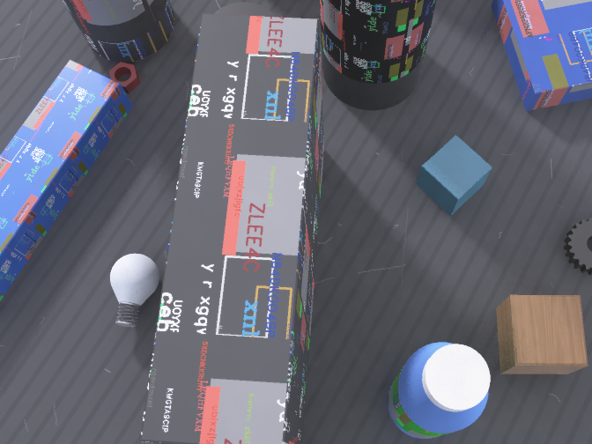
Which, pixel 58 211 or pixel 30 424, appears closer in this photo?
pixel 30 424

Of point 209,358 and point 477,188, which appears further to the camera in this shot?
point 477,188

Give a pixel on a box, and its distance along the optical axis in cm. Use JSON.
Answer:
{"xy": [25, 190], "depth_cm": 48.6}

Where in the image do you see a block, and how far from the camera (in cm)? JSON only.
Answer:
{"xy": [541, 335], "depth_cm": 42.7}

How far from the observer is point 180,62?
553 millimetres

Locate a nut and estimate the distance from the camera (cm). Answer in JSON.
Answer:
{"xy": [123, 70], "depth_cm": 54.7}

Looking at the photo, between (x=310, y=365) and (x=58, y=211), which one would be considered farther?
(x=58, y=211)

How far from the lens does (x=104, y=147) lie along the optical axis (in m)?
0.531

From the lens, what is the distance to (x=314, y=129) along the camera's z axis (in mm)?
384

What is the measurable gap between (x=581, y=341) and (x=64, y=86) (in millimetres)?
387

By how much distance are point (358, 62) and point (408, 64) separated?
0.119 ft

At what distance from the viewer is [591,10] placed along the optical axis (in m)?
0.517

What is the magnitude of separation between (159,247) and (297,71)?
0.649 ft

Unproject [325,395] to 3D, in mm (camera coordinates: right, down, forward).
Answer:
(19, 114, 465)

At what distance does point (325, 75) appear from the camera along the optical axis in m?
0.530

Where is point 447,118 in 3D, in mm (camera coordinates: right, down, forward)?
(113, -77, 525)

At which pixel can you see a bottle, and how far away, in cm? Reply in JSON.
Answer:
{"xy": [439, 390], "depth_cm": 32.4}

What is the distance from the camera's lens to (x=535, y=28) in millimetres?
515

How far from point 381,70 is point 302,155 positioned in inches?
6.23

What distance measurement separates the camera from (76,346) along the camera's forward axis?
0.485m

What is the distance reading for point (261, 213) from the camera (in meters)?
0.336
